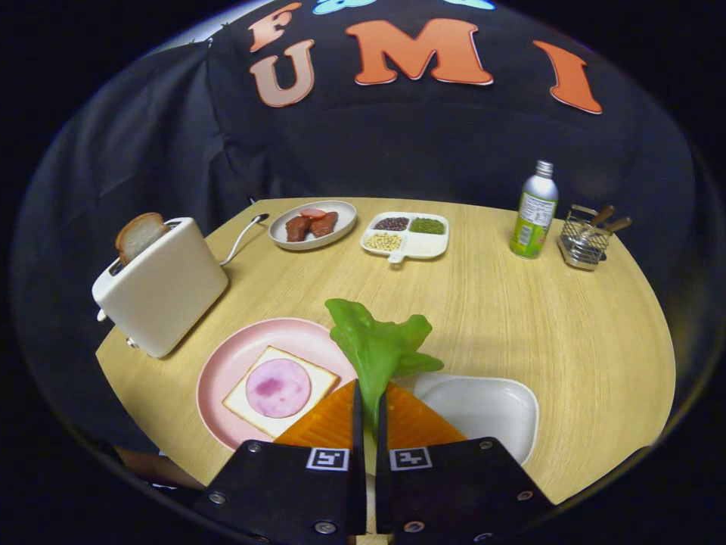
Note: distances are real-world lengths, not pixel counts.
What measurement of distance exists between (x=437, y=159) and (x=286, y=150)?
1.866 ft

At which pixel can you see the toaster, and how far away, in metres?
[160,286], 0.274 metres

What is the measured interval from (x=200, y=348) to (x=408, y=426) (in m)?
0.365

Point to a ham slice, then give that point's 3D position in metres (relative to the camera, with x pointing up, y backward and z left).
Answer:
(278, 387), at (-0.132, -0.216, 0.087)

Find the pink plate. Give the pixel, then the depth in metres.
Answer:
(236, 363), 0.265 metres

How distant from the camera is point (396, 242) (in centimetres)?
44.0

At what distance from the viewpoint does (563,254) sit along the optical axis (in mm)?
352

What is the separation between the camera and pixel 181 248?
0.302m

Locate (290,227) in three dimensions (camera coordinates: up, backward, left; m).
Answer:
(0.117, -0.535, 0.164)

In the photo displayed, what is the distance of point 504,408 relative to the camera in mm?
178

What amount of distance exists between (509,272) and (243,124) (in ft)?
3.649

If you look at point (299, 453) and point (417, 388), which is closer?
point (299, 453)

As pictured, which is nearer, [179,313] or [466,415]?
[466,415]

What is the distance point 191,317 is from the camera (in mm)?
337

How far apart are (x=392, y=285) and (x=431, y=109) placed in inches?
21.70

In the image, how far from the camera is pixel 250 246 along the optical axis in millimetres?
545

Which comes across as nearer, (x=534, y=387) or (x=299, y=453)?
(x=299, y=453)

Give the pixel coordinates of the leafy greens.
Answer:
(377, 350)

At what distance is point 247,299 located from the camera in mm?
397

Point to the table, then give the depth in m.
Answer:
(546,318), 0.262 m

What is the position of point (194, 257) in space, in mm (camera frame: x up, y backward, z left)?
(30, -331, 269)

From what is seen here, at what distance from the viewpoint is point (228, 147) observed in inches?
33.52
